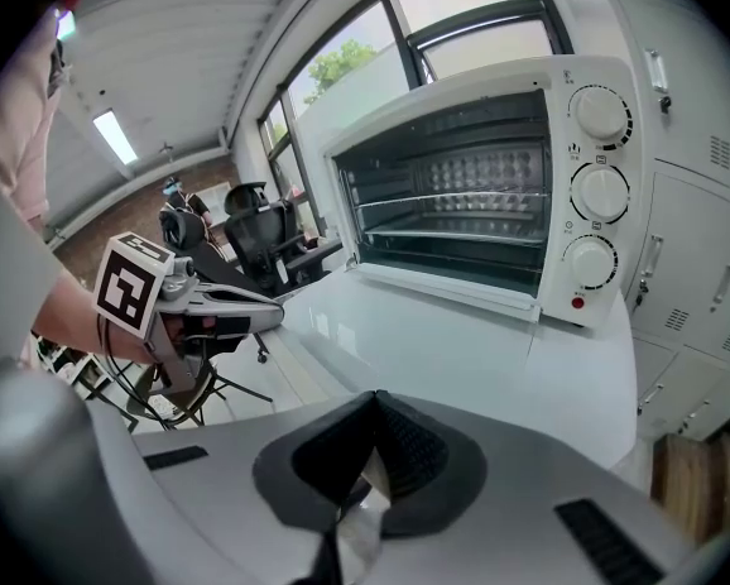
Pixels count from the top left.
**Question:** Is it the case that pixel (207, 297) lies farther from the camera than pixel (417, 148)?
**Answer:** no

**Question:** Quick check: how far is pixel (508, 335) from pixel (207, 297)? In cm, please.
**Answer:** 34.1 cm

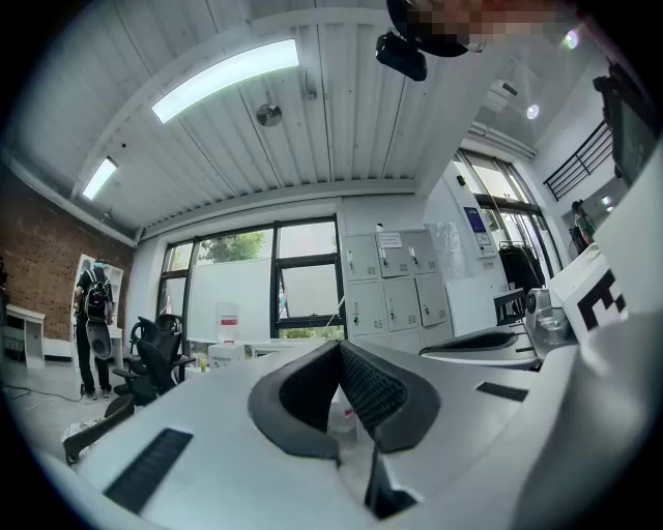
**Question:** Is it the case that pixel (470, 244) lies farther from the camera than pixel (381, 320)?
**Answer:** yes

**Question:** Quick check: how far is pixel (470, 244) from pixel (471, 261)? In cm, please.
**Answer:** 26.0 cm

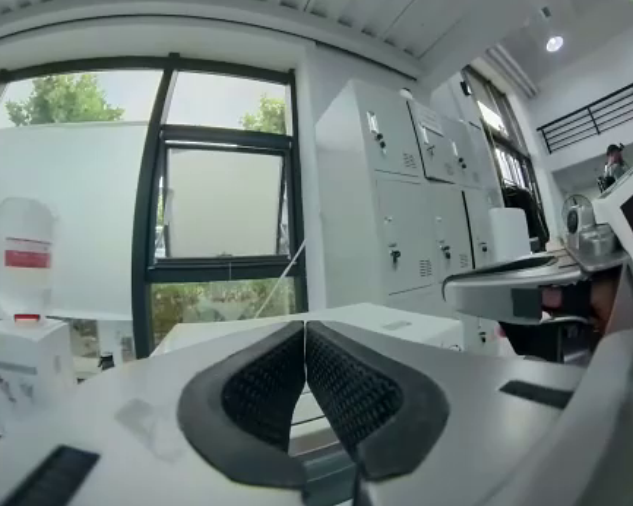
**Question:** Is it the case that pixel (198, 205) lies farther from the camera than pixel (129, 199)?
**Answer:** yes

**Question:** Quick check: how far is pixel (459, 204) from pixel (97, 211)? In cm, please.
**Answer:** 194.8 cm

